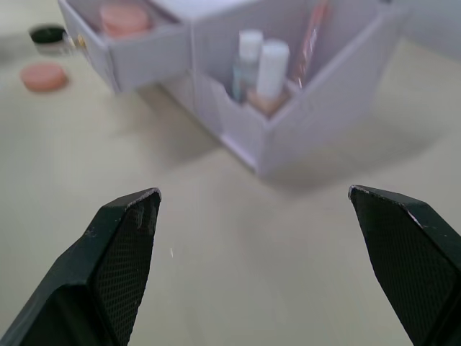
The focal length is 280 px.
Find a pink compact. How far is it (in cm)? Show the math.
Location: (124, 19)
Opposite edges: (101, 20), (150, 20)
Span in the image = 150 - 101 = 49 px
True span ≈ 5.5 cm
Distance = focal length · true span / span in the image = 280 · 5.5 / 49 = 31.4 cm
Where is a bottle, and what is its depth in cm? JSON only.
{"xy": [245, 66], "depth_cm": 26.9}
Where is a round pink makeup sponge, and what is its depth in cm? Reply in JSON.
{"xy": [42, 77], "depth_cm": 37.4}
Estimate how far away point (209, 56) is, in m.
0.295
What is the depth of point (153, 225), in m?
0.091
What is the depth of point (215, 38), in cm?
28.5
